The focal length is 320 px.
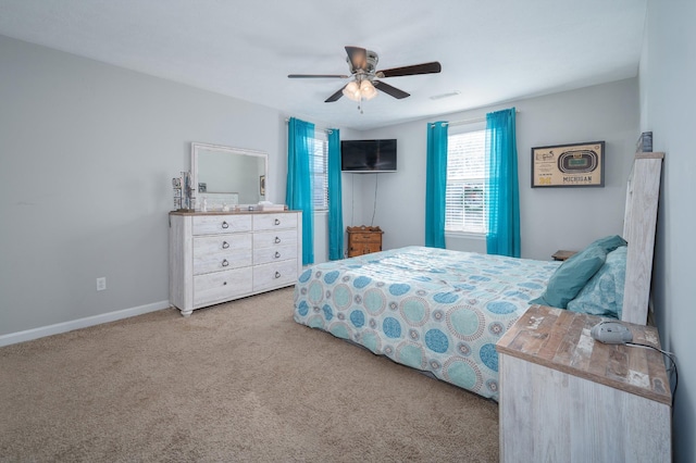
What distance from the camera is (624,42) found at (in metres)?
2.79

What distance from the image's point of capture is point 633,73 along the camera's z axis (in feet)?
11.2

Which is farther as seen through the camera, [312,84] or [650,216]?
[312,84]

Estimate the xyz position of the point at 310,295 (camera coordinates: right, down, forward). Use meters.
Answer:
(-0.34, 0.58, 2.92)

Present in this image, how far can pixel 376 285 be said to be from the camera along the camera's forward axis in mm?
2439

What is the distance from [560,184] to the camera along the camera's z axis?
3969mm

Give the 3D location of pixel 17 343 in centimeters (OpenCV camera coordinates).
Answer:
(-278, 95, 269)

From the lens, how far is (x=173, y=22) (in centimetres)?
243

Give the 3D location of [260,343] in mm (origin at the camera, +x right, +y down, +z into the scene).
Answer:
(-731, 940, 2660)

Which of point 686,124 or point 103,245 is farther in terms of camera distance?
point 103,245

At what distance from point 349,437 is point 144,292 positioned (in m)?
2.94

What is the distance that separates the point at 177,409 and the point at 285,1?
105 inches

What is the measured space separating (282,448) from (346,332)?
1.14m

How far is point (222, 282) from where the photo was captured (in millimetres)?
3576

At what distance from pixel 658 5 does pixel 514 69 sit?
1.68 m

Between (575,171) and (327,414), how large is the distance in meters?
3.97

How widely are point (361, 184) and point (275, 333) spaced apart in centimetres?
381

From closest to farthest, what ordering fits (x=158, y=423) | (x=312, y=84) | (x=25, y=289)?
(x=158, y=423) → (x=25, y=289) → (x=312, y=84)

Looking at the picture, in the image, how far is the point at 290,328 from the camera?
297 cm

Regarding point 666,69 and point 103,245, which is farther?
point 103,245

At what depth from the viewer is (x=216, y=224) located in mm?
3504

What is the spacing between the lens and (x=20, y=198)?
8.93 feet

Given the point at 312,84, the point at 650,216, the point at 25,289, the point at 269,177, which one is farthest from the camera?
the point at 269,177
